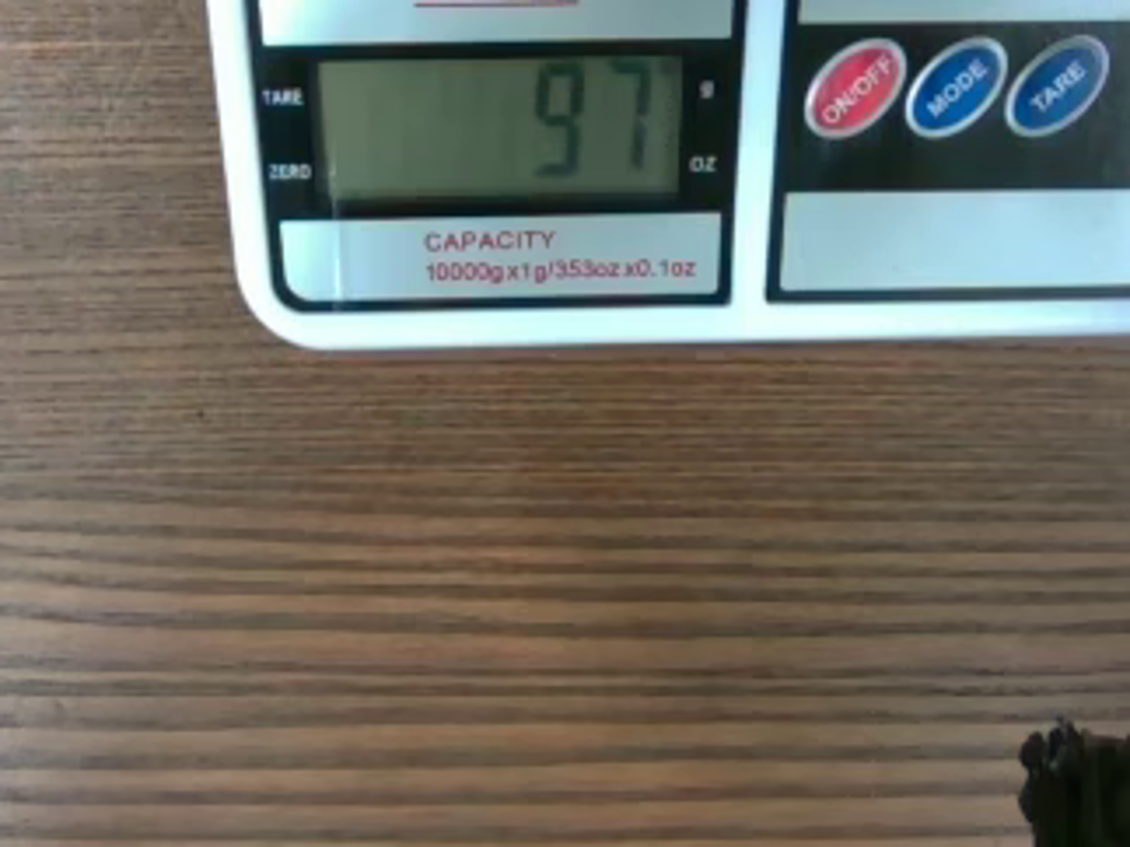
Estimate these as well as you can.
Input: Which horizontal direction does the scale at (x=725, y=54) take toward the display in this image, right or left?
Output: Left.
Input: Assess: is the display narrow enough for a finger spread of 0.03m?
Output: Yes.
